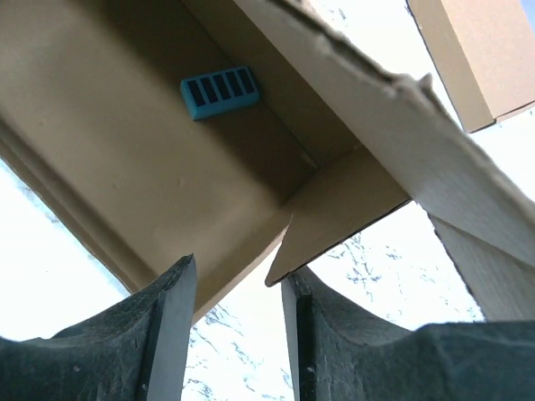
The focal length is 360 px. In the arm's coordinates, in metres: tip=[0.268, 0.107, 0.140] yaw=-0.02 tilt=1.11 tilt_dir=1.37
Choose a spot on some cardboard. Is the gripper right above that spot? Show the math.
Cardboard: at (484, 50)
Spot straight below the gripper: (187, 274)
Offset right in the image ≈ 0.303 m
Offset up in the image ≈ 0.236 m
Image right, in the arm's axes = (cos(yaw), sin(yaw)) = (cos(-0.02), sin(-0.02)) = (1.000, -0.020)
Image up, in the arm's axes = (-sin(yaw), cos(yaw)) = (0.020, 1.000)
Move = offset right × image right + offset up × image up = 0.303 × (1.000, -0.020) + 0.236 × (0.020, 1.000) = (0.308, 0.230) m
Goal = tip + move = (0.268, 0.107) + (0.308, 0.230) = (0.576, 0.337) m
Distance to move = √(0.308² + 0.230²) = 0.384 m
Lined up (within 0.02 m)? 0.384 ≥ 0.02, so no
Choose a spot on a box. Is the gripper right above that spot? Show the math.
Box: at (74, 96)
Spot straight below the gripper: (187, 274)
Offset right in the image ≈ -0.088 m
Offset up in the image ≈ 0.127 m
Image right, in the arm's axes = (cos(yaw), sin(yaw)) = (cos(-0.02), sin(-0.02)) = (1.000, -0.020)
Image up, in the arm's axes = (-sin(yaw), cos(yaw)) = (0.020, 1.000)
Move = offset right × image right + offset up × image up = -0.088 × (1.000, -0.020) + 0.127 × (0.020, 1.000) = (-0.085, 0.129) m
Goal = tip + move = (0.268, 0.107) + (-0.085, 0.129) = (0.183, 0.236) m
Distance to move = √((-0.085)² + 0.129²) = 0.154 m
Lined up (within 0.02 m)? 0.154 ≥ 0.02, so no
